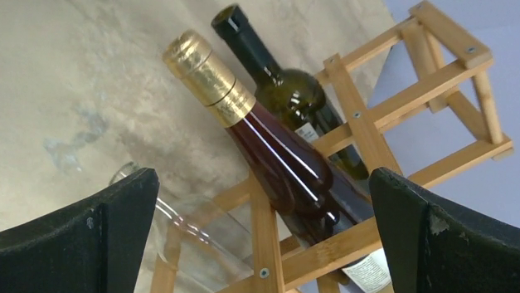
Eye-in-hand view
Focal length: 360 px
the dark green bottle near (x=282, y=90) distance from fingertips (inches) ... 8
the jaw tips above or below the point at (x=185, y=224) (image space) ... above
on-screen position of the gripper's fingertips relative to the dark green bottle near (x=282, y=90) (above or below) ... below
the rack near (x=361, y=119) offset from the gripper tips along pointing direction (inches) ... 5
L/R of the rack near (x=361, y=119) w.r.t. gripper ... right
